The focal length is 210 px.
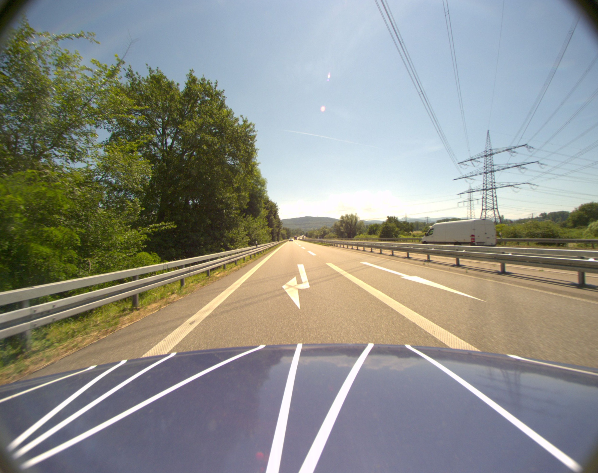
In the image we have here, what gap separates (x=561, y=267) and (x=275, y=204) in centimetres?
6844

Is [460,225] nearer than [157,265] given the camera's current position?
No

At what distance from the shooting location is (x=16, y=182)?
14.9 ft

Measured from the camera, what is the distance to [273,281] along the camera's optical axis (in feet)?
26.4

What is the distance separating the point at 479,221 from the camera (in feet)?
52.4

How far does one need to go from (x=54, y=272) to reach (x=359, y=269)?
33.0 ft

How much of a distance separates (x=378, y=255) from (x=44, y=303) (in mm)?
17221

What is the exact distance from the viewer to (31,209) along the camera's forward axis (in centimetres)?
393

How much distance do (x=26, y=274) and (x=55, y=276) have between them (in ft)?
1.86

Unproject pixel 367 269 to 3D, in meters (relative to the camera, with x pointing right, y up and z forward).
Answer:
(3.29, -1.47, 10.18)

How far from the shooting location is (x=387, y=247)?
609 inches

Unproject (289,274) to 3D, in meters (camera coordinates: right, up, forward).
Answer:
(-0.47, -1.60, 9.53)

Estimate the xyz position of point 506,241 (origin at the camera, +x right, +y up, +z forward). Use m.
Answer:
(13.81, -0.17, 14.06)

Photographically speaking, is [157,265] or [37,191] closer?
[37,191]

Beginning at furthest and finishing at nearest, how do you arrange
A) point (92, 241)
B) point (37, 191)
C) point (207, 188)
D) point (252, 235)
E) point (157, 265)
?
point (252, 235) > point (207, 188) > point (157, 265) > point (92, 241) > point (37, 191)

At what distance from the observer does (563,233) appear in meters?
32.4

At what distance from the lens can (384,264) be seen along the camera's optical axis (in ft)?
37.8

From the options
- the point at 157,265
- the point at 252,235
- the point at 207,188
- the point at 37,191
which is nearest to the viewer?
the point at 37,191

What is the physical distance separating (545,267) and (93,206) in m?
13.9

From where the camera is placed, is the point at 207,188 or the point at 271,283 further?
the point at 207,188

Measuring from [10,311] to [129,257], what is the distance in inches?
212

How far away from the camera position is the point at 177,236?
1457cm

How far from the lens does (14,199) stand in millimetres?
3485
